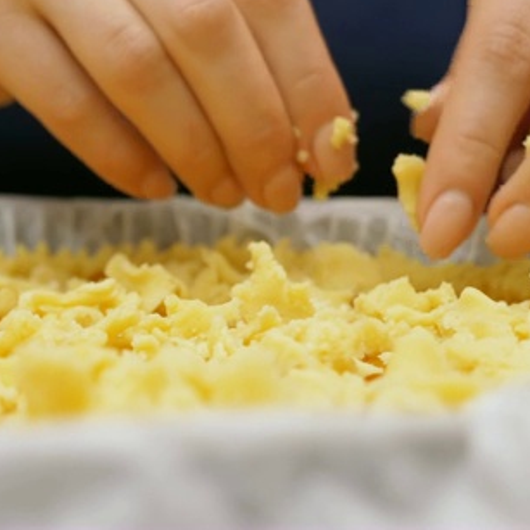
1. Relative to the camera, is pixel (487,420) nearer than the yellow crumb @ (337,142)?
Yes
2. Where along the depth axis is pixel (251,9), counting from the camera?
418 mm
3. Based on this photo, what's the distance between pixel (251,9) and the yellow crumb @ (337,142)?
35 mm
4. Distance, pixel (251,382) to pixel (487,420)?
39 mm
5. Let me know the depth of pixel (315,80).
421 mm
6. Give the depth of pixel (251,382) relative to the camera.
291 mm
